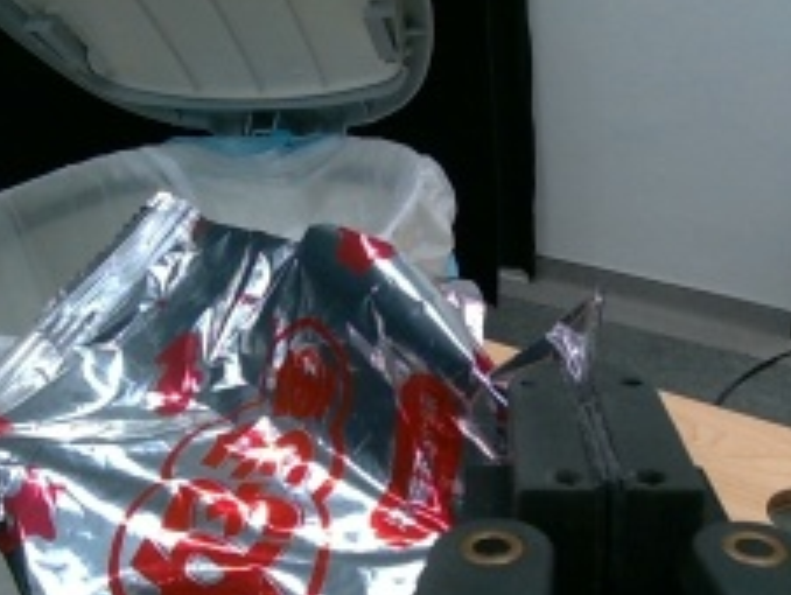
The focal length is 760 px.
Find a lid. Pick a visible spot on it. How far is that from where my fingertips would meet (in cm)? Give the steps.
Where the fingertips would meet: at (570, 425), depth ≈ 11.2 cm
Lid: at (229, 47), depth ≈ 33.3 cm
Ahead = object depth − fingertip depth = 33.3 − 11.2 = 22.1 cm
Right of the fingertips ≈ -13.2 cm
Down from the fingertips ≈ -15.3 cm
Distance = √(ahead² + right² + down²) = √(22.1² + (-13.2)² + (-15.3)²) = 29.9 cm
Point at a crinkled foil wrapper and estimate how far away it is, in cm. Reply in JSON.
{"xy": [204, 456], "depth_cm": 13.9}
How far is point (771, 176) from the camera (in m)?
1.72
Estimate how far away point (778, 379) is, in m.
1.74
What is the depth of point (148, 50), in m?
0.34
